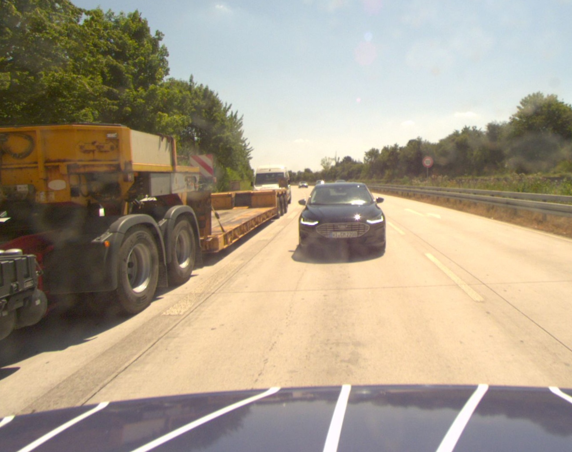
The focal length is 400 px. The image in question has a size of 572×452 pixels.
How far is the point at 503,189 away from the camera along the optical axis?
50.2ft

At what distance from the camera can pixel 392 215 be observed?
55.3 feet

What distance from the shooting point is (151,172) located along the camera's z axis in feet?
18.8

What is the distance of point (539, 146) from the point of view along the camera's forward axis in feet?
125

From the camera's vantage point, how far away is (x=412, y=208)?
19.7 metres

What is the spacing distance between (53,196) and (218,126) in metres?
41.9

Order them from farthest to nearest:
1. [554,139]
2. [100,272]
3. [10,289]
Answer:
[554,139]
[100,272]
[10,289]

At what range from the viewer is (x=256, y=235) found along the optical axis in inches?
508

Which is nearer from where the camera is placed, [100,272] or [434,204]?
[100,272]

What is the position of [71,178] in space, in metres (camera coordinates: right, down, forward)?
(-2.22, -0.54, 4.68)

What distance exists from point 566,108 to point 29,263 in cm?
4768

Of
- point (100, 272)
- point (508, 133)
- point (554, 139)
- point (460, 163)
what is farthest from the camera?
point (460, 163)

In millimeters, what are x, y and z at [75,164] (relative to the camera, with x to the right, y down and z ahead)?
(-2208, -687, 4711)

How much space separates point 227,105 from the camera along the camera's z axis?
51115 mm

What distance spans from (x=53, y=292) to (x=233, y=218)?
8452mm

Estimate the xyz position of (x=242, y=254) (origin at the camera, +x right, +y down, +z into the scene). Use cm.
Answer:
(-90, 61, 963)

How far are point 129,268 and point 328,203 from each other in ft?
21.2

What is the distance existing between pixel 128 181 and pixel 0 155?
1.24m

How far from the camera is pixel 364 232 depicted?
313 inches

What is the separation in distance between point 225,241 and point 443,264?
4361mm

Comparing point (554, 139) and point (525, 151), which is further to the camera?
point (525, 151)

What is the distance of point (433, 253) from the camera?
845cm
